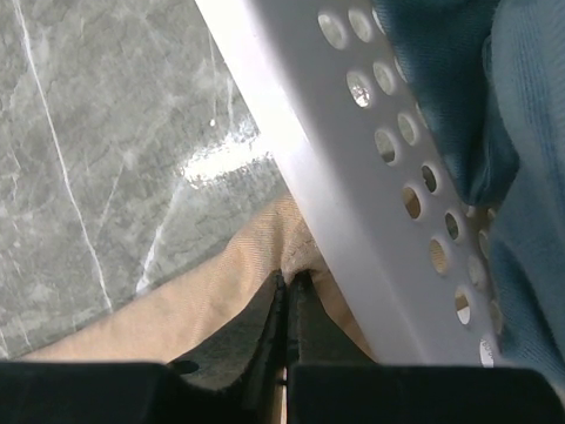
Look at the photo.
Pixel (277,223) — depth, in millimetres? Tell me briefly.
171 mm.

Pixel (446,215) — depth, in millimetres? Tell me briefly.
99 mm.

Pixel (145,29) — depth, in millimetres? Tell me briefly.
180 mm.

